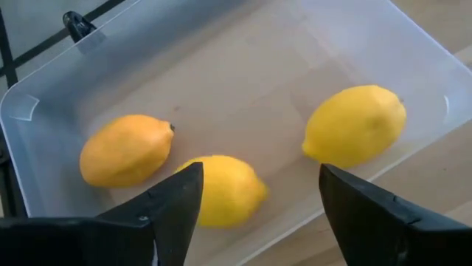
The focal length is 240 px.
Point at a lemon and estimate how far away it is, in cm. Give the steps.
Pixel: (356, 122)
Edges: (332, 96), (373, 157)
Size in the image = sqrt((373 - 332)^2 + (157 - 96)^2) = 73 px
Actual size ≈ 4.5 cm
Distance from the camera = focal length * actual size / size in the image = 240 * 4.5 / 73 = 14.8 cm
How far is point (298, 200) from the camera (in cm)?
18.2
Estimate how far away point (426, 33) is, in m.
0.20
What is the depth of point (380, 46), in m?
0.20
